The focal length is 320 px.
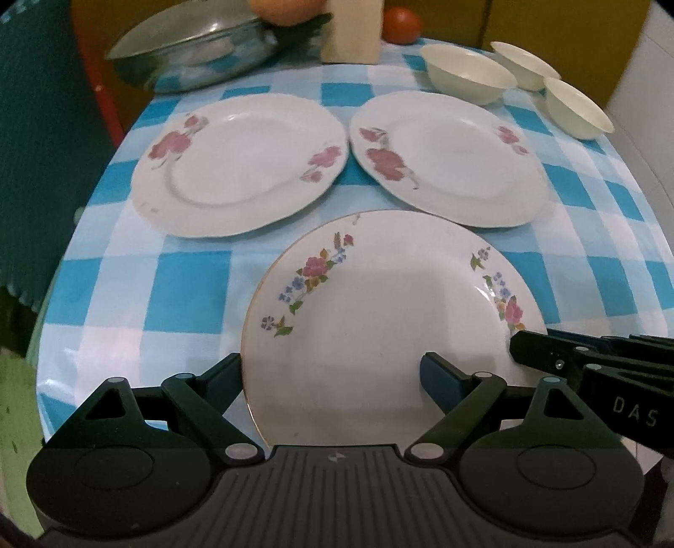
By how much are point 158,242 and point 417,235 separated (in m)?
0.174

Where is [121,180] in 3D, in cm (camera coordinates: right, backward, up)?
(-19.5, -22.8, 9.6)

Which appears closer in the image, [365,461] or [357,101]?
[365,461]

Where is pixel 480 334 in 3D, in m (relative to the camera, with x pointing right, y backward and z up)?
(0.082, -0.163, -0.027)

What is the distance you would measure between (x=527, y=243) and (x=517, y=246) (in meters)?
0.012

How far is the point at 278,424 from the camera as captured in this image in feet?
0.438

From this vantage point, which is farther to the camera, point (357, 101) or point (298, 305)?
point (357, 101)

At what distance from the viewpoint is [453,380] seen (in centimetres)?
11.2

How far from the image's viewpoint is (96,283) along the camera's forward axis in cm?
18.1

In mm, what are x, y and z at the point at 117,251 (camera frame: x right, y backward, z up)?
(-161, -193, 25)

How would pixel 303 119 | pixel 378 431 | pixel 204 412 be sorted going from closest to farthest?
1. pixel 204 412
2. pixel 378 431
3. pixel 303 119

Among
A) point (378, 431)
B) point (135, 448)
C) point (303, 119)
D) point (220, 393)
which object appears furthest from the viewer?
point (303, 119)

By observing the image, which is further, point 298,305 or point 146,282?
point 146,282

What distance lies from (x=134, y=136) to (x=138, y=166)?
92 millimetres

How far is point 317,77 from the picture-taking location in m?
0.300

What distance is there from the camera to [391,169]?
0.213m

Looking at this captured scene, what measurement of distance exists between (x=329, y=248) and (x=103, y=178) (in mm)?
245

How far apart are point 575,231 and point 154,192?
0.346 metres

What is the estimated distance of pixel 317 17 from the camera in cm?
23.3

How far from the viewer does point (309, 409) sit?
0.143 meters

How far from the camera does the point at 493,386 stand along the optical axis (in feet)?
0.298

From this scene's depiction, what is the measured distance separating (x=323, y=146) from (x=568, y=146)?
0.301m

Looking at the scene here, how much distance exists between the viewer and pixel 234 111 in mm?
249
